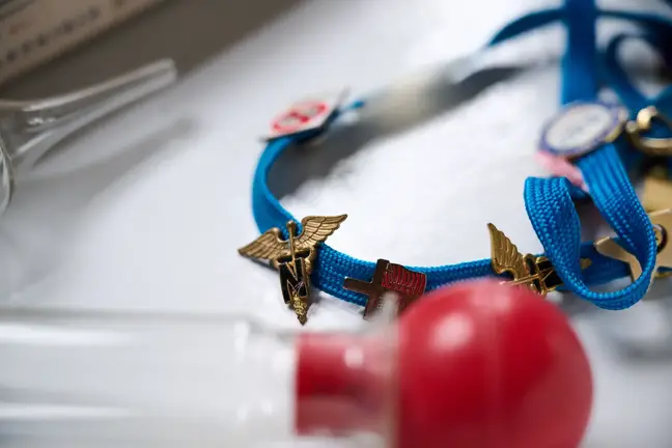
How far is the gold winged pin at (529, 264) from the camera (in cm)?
27.0
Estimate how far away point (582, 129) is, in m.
0.30
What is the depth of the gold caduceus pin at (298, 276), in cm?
27.8
